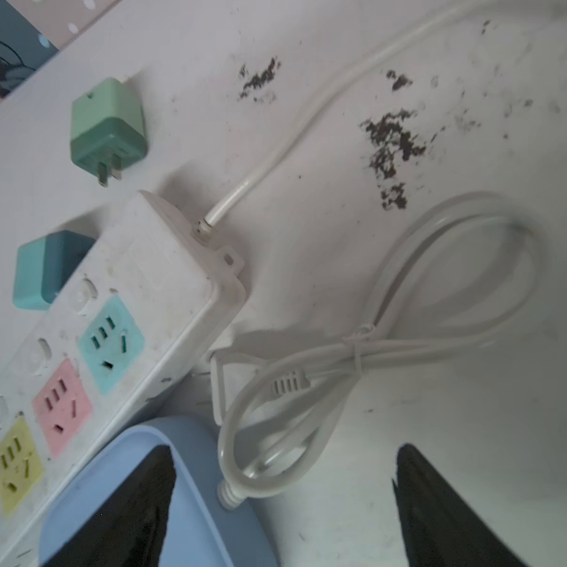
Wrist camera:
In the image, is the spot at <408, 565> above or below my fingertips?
In the image, the spot at <408, 565> is below the fingertips.

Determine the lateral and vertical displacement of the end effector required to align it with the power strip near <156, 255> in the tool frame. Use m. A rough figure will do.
Move 0.06 m to the left and 0.03 m up.

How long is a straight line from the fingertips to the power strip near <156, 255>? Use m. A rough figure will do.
It measures 0.10 m.

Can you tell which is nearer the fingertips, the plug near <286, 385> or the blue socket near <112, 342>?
That would be the plug.

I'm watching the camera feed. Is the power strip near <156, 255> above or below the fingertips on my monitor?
In the picture, the power strip near <156, 255> is above the fingertips.

